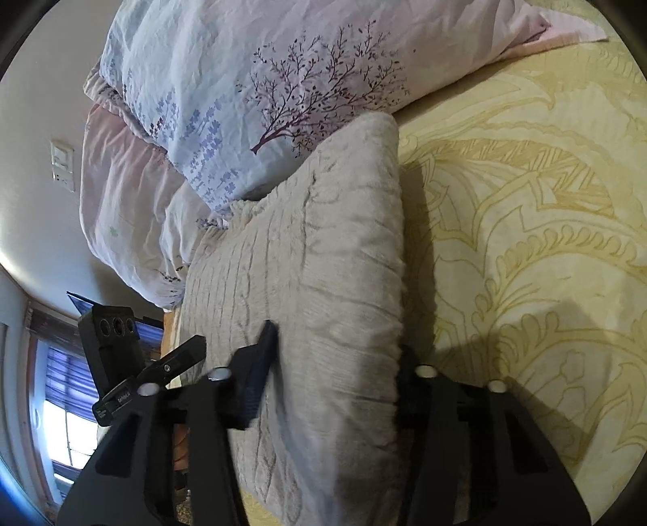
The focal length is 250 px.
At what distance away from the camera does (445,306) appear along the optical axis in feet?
0.33

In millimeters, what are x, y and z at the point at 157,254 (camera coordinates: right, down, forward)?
(-319, -17, 404)

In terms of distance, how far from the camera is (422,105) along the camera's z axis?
0.14 meters

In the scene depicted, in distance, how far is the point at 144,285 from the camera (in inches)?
18.09

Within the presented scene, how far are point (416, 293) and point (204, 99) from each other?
0.21m

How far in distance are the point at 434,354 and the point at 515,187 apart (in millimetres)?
84

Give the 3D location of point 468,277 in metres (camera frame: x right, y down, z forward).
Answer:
(0.063, 0.006, 0.095)

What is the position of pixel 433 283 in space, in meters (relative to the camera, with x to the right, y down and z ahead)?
(0.051, 0.009, 0.107)

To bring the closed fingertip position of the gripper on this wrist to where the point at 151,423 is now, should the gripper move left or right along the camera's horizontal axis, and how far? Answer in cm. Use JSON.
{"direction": "left", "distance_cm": 5.2}

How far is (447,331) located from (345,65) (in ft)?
0.52

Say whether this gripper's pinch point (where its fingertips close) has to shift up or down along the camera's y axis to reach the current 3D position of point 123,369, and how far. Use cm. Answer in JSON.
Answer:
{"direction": "down", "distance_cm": 6.9}

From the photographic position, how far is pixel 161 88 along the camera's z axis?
0.16m

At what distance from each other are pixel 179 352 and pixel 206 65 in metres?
0.22

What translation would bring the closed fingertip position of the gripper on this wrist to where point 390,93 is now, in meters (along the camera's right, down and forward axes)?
(0.044, -0.150, 0.005)

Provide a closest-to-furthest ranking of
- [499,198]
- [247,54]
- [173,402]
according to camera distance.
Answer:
[173,402] < [499,198] < [247,54]

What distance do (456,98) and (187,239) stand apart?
384 mm

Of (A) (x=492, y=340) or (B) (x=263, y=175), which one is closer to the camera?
(A) (x=492, y=340)

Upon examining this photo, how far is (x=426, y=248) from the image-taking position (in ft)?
0.38

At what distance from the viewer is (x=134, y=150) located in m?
0.26

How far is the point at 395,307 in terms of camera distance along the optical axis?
0.09m

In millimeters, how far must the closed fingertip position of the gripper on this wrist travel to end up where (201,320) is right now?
122

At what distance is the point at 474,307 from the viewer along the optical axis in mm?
88

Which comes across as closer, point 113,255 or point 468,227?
point 468,227

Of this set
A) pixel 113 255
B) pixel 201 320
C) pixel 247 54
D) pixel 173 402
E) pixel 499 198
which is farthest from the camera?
pixel 113 255

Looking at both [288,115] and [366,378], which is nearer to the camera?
[366,378]

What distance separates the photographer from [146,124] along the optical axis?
0.22 meters

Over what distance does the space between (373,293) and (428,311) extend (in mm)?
38
